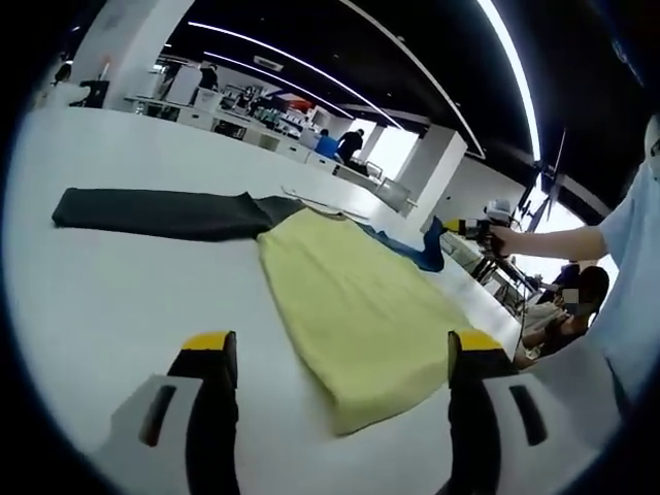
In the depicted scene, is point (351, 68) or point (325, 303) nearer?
point (325, 303)

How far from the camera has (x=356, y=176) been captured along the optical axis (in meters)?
2.898

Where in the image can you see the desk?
[113,299]

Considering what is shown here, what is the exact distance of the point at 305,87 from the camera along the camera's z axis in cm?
514.5

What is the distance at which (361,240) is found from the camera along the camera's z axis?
1.466ft

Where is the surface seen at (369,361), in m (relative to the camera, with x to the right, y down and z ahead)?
(0.028, 0.112, 0.180)

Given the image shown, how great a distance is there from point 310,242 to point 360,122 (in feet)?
22.641

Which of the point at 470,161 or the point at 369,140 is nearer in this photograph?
the point at 470,161

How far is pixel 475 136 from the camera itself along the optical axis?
11.318ft

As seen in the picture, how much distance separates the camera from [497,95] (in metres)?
1.916

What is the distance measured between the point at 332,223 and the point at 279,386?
354mm

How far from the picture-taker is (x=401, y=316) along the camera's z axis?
0.277 m

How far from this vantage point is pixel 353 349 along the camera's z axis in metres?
0.187

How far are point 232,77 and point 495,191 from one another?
756.6 cm

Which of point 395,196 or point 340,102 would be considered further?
point 340,102

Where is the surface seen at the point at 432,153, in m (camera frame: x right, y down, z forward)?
(1.911, -1.841, 3.945)

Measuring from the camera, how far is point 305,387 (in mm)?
133

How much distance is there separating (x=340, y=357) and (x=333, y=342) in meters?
0.017
